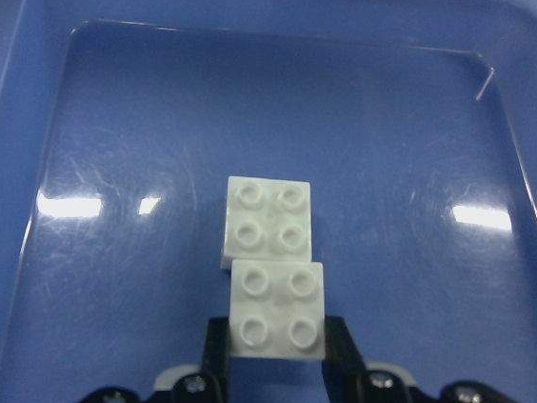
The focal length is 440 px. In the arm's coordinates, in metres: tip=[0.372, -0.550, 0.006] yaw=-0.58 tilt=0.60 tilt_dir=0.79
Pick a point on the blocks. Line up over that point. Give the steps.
Blocks: at (271, 267)
Going straight down, the gripper lands at: (275, 345)
Gap right in the picture ≈ -0.003 m
Gap up in the picture ≈ 0.024 m
Picture right, in the arm's axes = (cos(yaw), sin(yaw)) = (cos(-0.58), sin(-0.58)) = (0.836, -0.548)
Picture up, in the arm's axes = (-sin(yaw), cos(yaw)) = (0.548, 0.836)
Move = gap right × picture right + gap up × picture up = -0.003 × (0.836, -0.548) + 0.024 × (0.548, 0.836) = (0.011, 0.022) m
New position = tip + move = (0.372, -0.550) + (0.011, 0.022) = (0.383, -0.528) m
Length of the move = √(0.011² + 0.022²) = 0.025 m
Lined up to begin with (within 0.02 m)? 0.025 ≥ 0.02, so no
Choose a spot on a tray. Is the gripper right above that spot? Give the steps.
Tray: at (3, 242)
Going straight down, the gripper lands at: (275, 345)
Gap right in the picture ≈ -0.101 m
Gap up in the picture ≈ 0.035 m
Picture right, in the arm's axes = (cos(yaw), sin(yaw)) = (cos(-0.58), sin(-0.58)) = (0.836, -0.548)
Picture up, in the arm's axes = (-sin(yaw), cos(yaw)) = (0.548, 0.836)
Move = gap right × picture right + gap up × picture up = -0.101 × (0.836, -0.548) + 0.035 × (0.548, 0.836) = (-0.065, 0.085) m
New position = tip + move = (0.372, -0.550) + (-0.065, 0.085) = (0.307, -0.465) m
Length of the move = √((-0.065)² + 0.085²) = 0.107 m
Lined up (within 0.02 m)? 0.107 ≥ 0.02, so no
